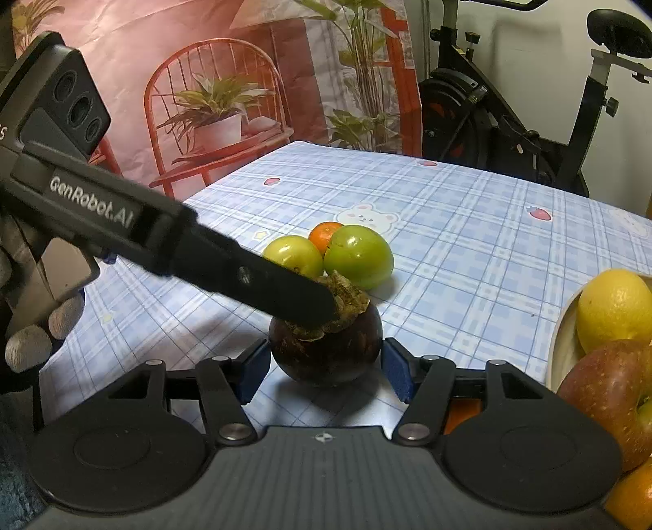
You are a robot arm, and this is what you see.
The printed backdrop at pixel (224, 82) — depth?
A. 217 mm
B. 704 mm
C. 120 mm
D. 391 mm
B. 704 mm
Is the mangosteen at pixel (326, 350) nearer to the camera than the spot at pixel (513, 309), or the other way round?
A. the mangosteen at pixel (326, 350)
B. the spot at pixel (513, 309)
A. the mangosteen at pixel (326, 350)
Is the spot at pixel (135, 150) nearer the camera than the spot at pixel (290, 188), or is it the reverse?
A. the spot at pixel (290, 188)
B. the spot at pixel (135, 150)
A. the spot at pixel (290, 188)
I want to know how far the spot at pixel (278, 181) is from the camera.
A. 412 mm
B. 593 mm
A. 412 mm
How much farther into the scene does the spot at pixel (323, 65) lie than the spot at pixel (287, 177)?
A. 682 mm
B. 368 mm
C. 199 mm
D. 1263 mm
B. 368 mm
